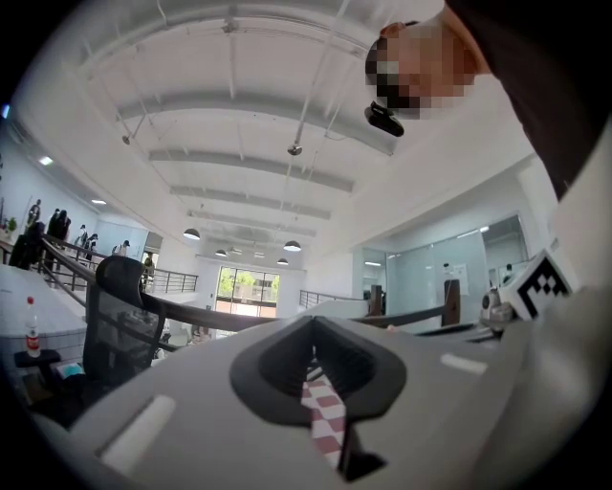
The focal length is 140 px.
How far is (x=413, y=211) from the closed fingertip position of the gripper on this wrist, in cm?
243.6

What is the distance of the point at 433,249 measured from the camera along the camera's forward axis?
9.421ft

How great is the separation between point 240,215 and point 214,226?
158.3 centimetres

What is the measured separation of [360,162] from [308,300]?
4936 millimetres

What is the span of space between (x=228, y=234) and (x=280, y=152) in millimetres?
4520

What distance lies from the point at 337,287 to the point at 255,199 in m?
3.540

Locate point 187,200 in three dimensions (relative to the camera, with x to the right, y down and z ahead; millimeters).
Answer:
(-4057, -1500, 3915)

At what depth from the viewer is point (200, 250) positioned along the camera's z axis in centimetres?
568.3

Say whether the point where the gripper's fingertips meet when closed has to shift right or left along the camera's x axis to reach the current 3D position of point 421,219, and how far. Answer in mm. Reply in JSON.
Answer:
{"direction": "right", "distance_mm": 1738}

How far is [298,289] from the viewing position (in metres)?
6.213

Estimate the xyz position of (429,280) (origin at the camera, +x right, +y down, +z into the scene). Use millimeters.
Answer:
(2966, 880, 2854)

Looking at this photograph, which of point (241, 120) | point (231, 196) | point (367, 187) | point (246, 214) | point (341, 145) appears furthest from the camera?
point (246, 214)

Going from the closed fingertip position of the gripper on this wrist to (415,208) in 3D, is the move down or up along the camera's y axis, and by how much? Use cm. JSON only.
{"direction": "up", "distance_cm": 60.7}

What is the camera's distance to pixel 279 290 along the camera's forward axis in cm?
605.9

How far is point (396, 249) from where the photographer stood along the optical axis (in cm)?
392.3

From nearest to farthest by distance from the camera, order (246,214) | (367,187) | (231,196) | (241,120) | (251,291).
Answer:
1. (241,120)
2. (367,187)
3. (231,196)
4. (246,214)
5. (251,291)

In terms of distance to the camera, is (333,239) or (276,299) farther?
(276,299)

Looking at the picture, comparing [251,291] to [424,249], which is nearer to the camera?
[424,249]

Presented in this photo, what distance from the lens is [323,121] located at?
180.0cm

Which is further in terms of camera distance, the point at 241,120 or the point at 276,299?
the point at 276,299

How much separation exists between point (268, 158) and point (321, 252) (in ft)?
10.973

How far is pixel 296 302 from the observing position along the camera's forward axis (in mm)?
6112

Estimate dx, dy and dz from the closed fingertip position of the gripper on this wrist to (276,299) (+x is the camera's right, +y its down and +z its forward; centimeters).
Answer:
(-138.3, 231.8, 588.7)

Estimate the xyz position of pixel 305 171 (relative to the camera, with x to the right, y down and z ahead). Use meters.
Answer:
(-0.065, -1.704, 3.138)

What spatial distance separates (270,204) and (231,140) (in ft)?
6.968

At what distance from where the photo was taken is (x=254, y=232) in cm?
592.1

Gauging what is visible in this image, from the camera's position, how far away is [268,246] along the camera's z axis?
6420mm
